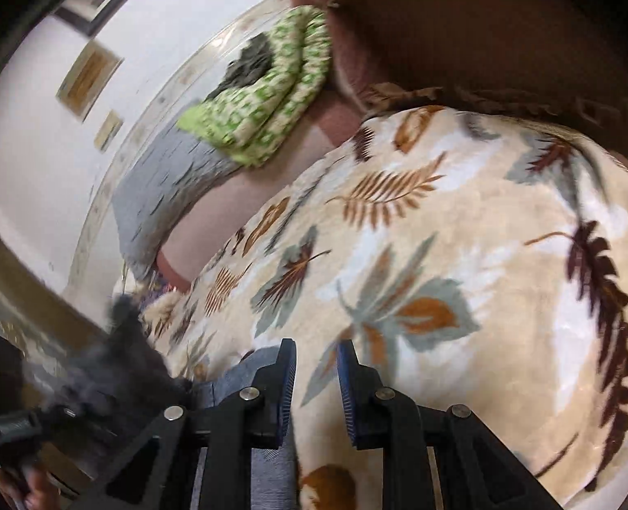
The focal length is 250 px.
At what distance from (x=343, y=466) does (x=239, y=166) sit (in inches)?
26.12

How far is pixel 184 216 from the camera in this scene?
0.703 metres

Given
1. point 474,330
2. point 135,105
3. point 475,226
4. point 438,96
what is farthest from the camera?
point 135,105

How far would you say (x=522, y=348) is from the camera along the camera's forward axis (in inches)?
3.95

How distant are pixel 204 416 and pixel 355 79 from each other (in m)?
0.716

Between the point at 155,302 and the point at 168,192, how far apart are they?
419 mm

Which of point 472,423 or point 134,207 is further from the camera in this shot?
point 134,207

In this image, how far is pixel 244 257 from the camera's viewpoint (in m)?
0.528

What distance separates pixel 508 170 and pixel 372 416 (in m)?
0.260

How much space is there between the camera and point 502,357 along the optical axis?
10.8 cm

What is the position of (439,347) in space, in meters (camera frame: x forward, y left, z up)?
(0.144, -0.084, -0.060)

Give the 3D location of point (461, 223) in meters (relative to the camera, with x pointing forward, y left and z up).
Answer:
(0.200, -0.133, 0.032)

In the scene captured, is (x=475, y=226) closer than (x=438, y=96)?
Yes

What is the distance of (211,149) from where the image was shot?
0.585 m

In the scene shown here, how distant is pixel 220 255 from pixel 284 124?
1.315ft

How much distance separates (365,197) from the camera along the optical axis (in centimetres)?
34.9

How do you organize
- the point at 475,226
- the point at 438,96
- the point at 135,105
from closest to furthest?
the point at 475,226 → the point at 438,96 → the point at 135,105

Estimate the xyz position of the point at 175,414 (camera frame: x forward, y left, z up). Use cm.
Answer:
(6.1, 4.6, -5.1)

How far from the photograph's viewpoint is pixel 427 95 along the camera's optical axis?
0.370 meters

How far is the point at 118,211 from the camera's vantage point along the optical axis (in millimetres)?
749

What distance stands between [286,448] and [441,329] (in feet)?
0.507

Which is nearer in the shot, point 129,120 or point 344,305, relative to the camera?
point 344,305

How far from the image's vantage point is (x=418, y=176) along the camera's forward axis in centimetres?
29.2
